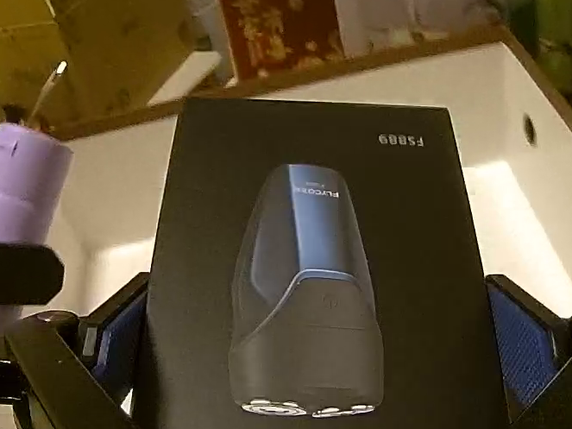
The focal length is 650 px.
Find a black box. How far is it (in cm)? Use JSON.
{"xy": [321, 317], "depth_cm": 11.8}
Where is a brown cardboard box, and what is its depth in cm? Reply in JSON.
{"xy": [96, 1], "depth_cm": 113.9}
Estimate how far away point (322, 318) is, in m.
0.118
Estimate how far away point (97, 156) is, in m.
0.428
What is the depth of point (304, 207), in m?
0.137
